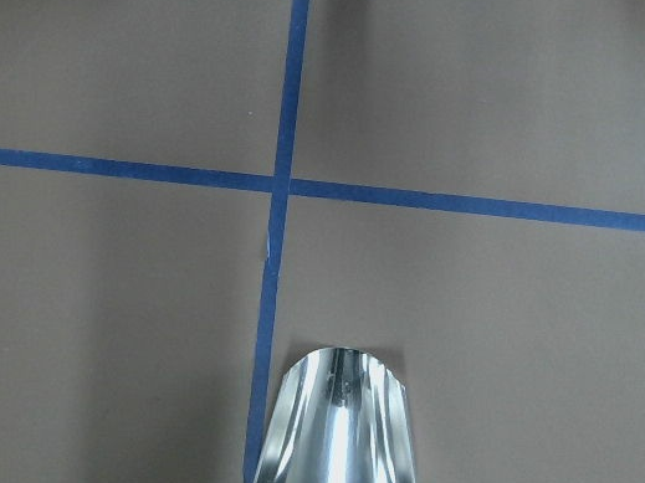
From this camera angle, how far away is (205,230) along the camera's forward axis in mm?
348

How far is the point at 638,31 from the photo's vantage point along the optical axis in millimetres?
339

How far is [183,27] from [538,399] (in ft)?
1.02

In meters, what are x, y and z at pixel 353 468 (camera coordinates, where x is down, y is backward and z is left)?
(0.132, -0.334, -0.018)

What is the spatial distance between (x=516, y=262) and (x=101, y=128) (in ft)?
0.86

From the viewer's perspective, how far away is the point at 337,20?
341 millimetres

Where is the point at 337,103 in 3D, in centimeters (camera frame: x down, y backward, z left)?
(-8.3, -34.3, -0.9)

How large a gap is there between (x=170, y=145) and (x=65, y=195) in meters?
0.07

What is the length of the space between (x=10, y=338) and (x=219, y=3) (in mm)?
241

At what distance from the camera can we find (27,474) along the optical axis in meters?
0.36

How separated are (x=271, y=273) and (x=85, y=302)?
116 mm

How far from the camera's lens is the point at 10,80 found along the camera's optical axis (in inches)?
13.58

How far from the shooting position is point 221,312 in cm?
35.1

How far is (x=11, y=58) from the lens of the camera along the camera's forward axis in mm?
344

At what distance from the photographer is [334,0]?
13.40 inches

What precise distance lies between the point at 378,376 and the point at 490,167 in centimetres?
14.2

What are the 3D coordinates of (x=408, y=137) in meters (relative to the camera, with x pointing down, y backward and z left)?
(-0.063, -0.344, -0.051)

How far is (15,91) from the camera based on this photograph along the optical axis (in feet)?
1.13
